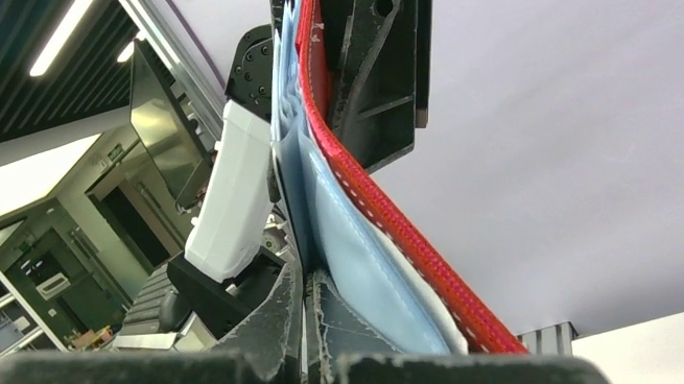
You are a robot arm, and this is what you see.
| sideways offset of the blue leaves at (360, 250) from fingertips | 0.015 m to the right |
